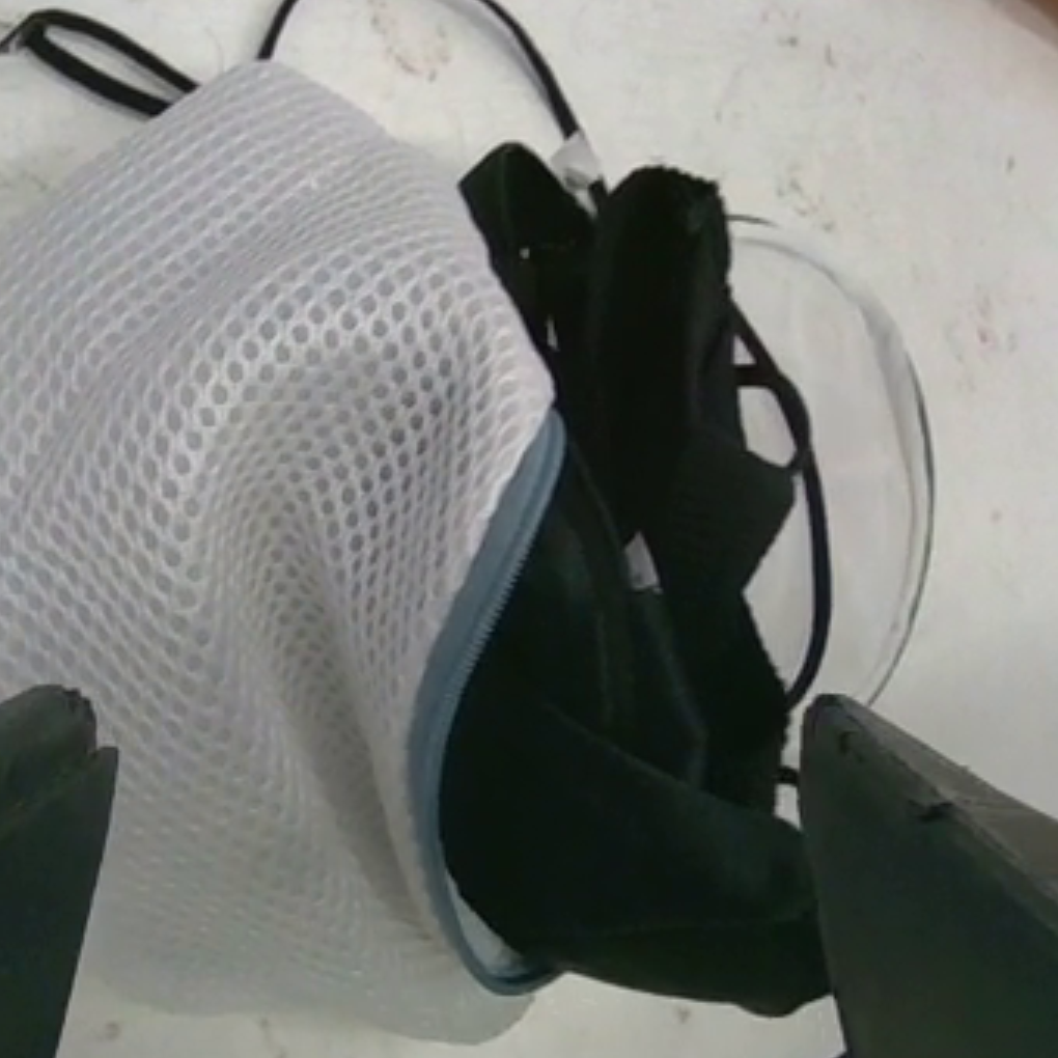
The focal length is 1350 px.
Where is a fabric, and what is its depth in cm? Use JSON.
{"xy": [219, 458], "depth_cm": 20.0}
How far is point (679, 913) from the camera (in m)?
0.21
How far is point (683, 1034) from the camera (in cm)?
37.4
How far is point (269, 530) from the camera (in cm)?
20.3
